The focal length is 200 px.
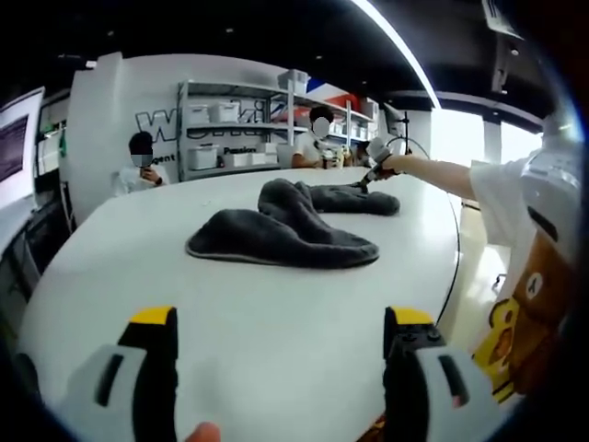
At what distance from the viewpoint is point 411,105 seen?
414.8cm

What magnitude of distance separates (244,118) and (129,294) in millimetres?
3238

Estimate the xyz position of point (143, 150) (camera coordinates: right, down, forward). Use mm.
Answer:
(-1169, -565, 1157)

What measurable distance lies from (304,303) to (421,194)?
2.726 feet

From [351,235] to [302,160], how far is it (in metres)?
1.43

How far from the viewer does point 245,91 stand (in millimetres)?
2340

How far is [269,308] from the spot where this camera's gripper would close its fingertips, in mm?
71

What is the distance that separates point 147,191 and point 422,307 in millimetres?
1142

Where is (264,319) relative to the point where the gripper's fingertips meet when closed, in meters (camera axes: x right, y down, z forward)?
(-0.020, 0.043, 0.044)

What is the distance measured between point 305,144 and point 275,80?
2310 mm

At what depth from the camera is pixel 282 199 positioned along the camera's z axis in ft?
1.20

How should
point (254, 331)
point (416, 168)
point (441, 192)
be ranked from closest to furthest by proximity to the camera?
point (254, 331), point (416, 168), point (441, 192)

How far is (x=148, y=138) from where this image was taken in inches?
46.55

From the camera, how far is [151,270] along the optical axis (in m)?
0.22

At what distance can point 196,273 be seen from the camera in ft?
0.76

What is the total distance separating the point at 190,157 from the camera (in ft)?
6.79

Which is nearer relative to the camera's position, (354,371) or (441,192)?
(354,371)

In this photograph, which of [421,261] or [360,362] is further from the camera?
[421,261]

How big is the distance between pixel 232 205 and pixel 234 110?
200.5 cm

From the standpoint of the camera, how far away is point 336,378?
107 mm

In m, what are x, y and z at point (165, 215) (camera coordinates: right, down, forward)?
(-0.338, -0.016, 0.454)

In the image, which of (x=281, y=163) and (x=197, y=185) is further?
(x=281, y=163)

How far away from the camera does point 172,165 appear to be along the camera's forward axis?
226.2 cm

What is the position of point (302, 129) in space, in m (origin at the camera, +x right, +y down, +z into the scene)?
(0.221, -1.482, 2.898)

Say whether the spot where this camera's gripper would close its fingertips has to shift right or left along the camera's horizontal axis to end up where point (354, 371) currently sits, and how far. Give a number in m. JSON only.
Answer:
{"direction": "right", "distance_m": 0.054}

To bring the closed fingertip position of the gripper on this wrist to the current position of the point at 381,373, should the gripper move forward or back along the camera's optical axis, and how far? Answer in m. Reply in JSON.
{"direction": "back", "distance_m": 0.021}

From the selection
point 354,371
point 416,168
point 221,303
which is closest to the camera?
point 354,371
